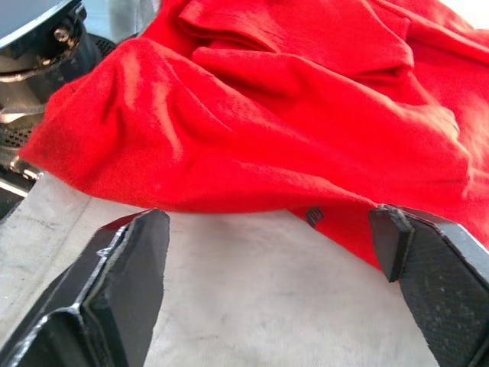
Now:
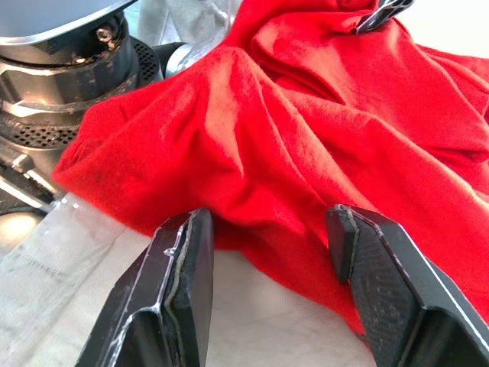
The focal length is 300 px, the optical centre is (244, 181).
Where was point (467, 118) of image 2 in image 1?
[387, 40]
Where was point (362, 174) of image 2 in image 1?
[292, 105]
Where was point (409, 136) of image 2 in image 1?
[338, 67]
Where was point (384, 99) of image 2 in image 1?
[313, 40]
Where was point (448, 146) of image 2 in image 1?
[372, 69]
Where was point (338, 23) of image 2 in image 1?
out of view
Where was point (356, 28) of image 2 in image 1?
out of view
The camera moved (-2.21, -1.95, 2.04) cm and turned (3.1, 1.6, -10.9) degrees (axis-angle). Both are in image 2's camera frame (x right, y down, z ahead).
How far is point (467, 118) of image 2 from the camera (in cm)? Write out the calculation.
Same point in image 1: (387, 40)
Lens distortion: small
Corrected for the turn = (387, 40) rotated by (-3.1, -1.6, 10.9) degrees = (396, 88)
Shift in x = 396 - 467 = -71 px
Pixels from centre = 396 - 244 = 152 px
Depth = (focal length * move right - pixels from centre * move ahead) / shift = (300 * (-2.21) - 152 * 2.04) / (-71) = (-663 - 310.08) / (-71) = -973.08 / (-71) = 13.7 cm
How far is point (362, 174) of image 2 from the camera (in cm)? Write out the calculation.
Same point in image 1: (292, 105)
Lens distortion: small
Corrected for the turn = (292, 105) rotated by (-3.1, -1.6, 10.9) degrees = (295, 132)
Shift in x = 295 - 362 = -67 px
Pixels from centre = 295 - 244 = 51 px
Depth = (focal length * move right - pixels from centre * move ahead) / shift = (300 * (-2.21) - 51 * 2.04) / (-67) = (-663 - 104.04) / (-67) = -767.04 / (-67) = 11.4 cm
